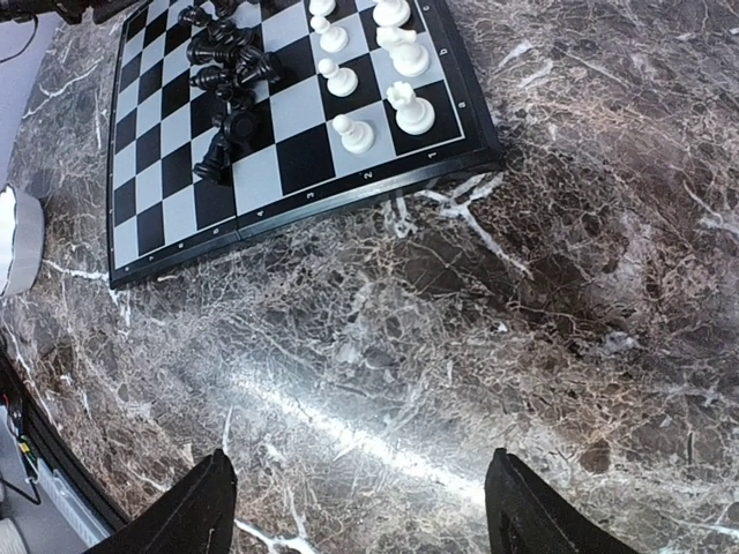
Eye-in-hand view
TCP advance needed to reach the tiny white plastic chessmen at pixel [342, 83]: 14.3 centimeters
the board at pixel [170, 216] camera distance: 23.6 centimeters
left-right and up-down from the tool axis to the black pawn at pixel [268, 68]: 5.1 centimeters to the left, 10.8 centimeters up
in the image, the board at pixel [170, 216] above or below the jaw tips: above
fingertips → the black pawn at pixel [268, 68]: 20.1 centimeters
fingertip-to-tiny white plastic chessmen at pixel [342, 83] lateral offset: 0.9 centimeters to the left
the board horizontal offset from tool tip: 12.4 centimeters to the left
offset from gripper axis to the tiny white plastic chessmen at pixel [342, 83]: 0.9 centimeters to the left, 9.6 centimeters up
